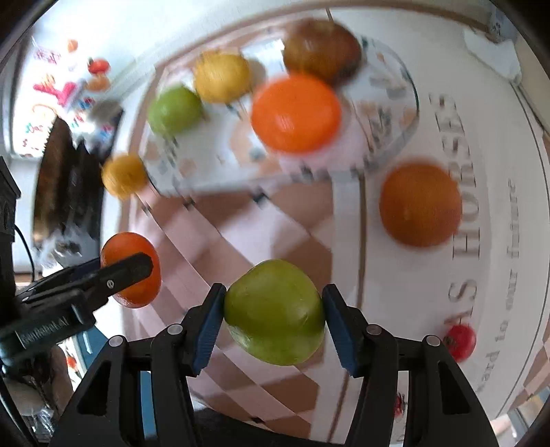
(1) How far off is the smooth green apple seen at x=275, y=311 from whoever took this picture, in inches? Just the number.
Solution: 3.5
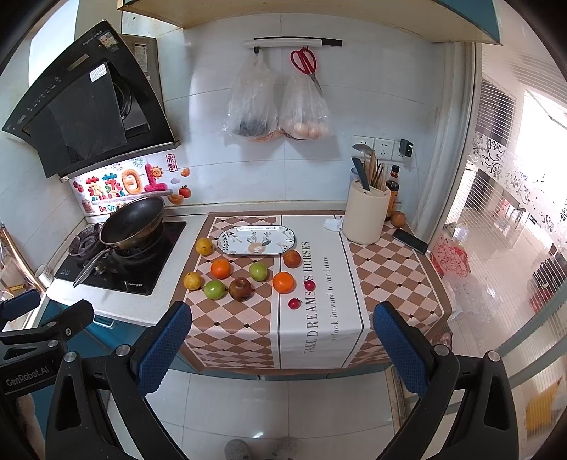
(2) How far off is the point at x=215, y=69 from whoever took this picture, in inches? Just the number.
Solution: 22.7
